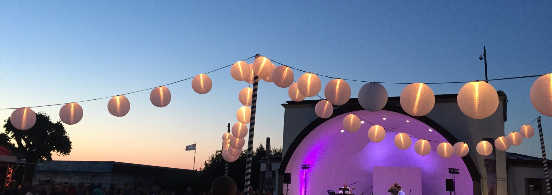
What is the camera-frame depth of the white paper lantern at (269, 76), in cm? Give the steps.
Opposite edges: (275, 65), (264, 81)
Physical size across the view ≈ 38.4 cm
Size in the image = √((275 − 264)² + (81 − 65)²) = 19 px
Focal length ≈ 400 px
Depth = focal length × physical size / size in the image = 400 × 38.4 / 19 = 808.4 cm
